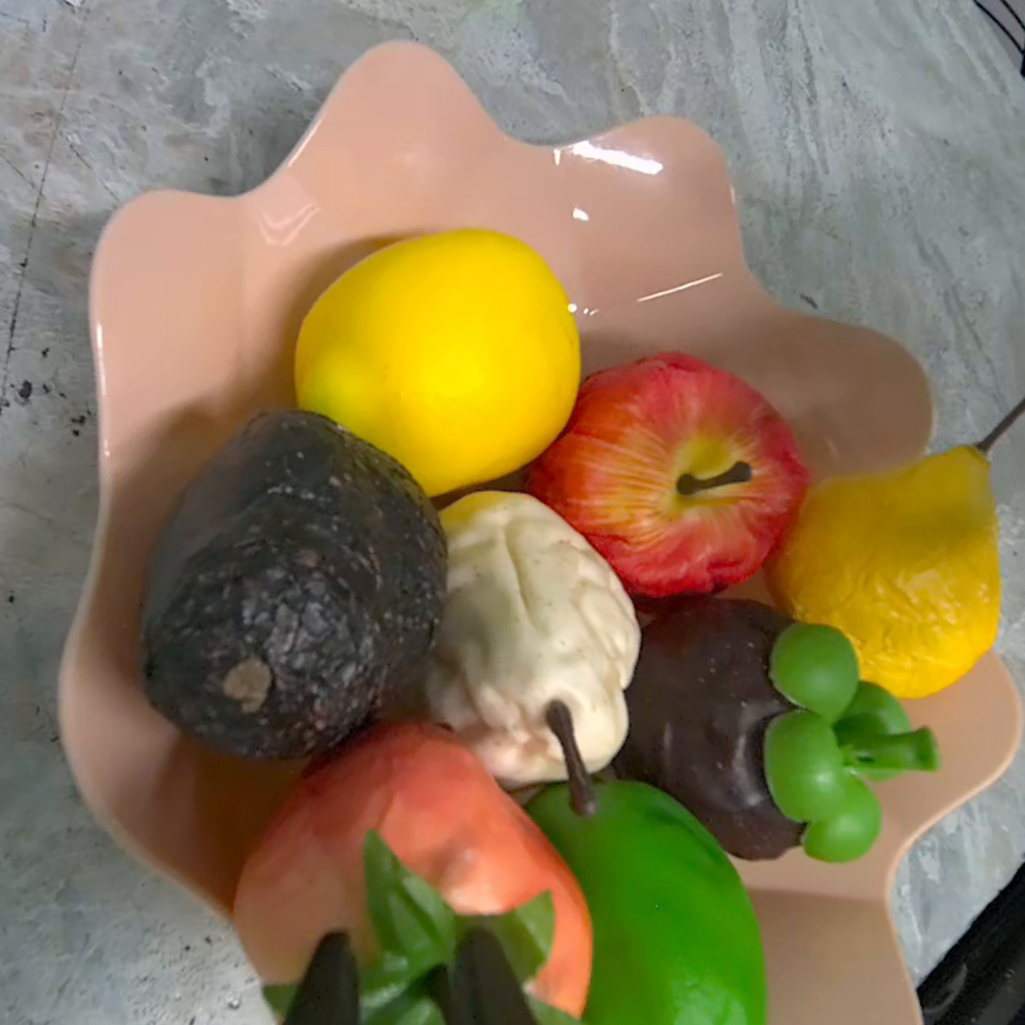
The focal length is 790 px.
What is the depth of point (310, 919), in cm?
11.5
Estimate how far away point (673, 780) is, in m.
0.180
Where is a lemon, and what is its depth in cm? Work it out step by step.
Pixel: (440, 355)
Edge pixels: (340, 277), (562, 427)
Size in pixels = √((562 − 340)² + (427 − 277)²) = 268 px
True size ≈ 6.5 cm
Depth = focal length × true size ÷ size in pixels = 790 × 6.5 ÷ 268 = 19.2 cm
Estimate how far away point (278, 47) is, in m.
0.283
